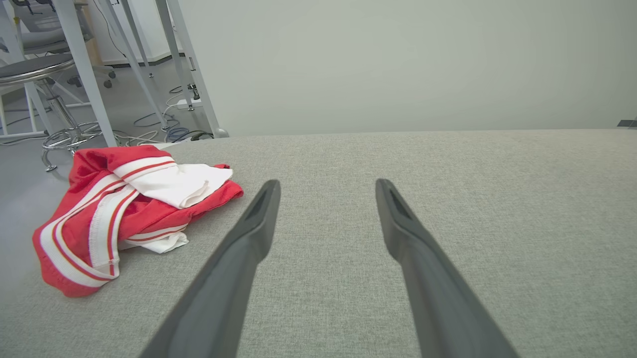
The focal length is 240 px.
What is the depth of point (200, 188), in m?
0.28
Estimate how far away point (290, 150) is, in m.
0.41
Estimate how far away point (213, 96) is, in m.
0.70
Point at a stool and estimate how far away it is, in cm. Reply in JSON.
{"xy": [82, 133], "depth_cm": 117.5}
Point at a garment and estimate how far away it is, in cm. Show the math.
Location: (138, 195)
Endpoints: (96, 148), (151, 249)
Span in the image = √((151 - 96)² + (249 - 148)²) = 115 px
True span ≈ 12.5 cm
Distance from the camera = focal length · true span / span in the image = 240 · 12.5 / 115 = 26.1 cm
